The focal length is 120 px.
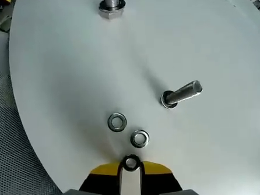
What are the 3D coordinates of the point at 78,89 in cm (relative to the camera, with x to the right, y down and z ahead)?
(-5.6, -0.9, 12.8)

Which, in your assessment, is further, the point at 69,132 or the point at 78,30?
the point at 78,30

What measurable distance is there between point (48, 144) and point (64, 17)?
0.19 m

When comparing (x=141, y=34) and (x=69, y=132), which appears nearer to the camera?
(x=69, y=132)

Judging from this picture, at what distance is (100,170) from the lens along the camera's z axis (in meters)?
0.08

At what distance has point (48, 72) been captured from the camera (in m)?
0.13

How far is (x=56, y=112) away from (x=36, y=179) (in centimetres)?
12.1

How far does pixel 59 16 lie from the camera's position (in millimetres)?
148

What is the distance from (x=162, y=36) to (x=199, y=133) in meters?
0.13

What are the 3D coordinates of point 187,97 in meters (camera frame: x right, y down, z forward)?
(0.043, -0.001, 0.086)

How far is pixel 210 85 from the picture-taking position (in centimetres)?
13.7

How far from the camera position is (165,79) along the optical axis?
0.13 m

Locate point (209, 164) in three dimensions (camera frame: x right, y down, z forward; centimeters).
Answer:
(10.6, 8.5, 12.0)

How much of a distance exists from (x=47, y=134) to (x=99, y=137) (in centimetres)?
6.6

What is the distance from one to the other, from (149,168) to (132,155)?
0.04 m

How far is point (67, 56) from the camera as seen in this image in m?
0.14

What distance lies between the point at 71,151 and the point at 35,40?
7.08 inches

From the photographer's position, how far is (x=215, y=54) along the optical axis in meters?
0.15

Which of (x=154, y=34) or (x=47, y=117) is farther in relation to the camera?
(x=154, y=34)

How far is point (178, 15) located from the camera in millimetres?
155

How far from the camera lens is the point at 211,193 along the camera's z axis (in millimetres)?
112
